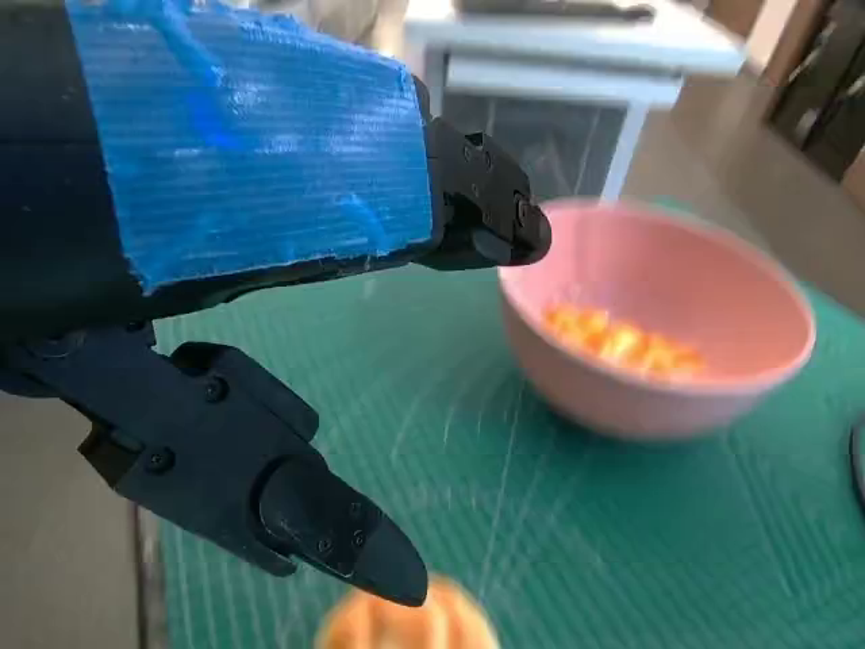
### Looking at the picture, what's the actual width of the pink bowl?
6.6 inches

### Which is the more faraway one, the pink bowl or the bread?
The pink bowl

